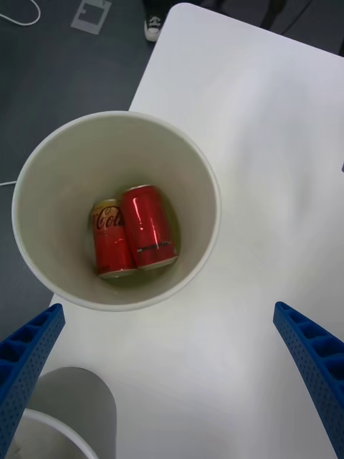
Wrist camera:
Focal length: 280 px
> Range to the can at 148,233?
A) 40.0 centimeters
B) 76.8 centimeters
A
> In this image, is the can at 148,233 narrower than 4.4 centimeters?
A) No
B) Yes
A
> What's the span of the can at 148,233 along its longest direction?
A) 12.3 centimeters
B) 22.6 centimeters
A
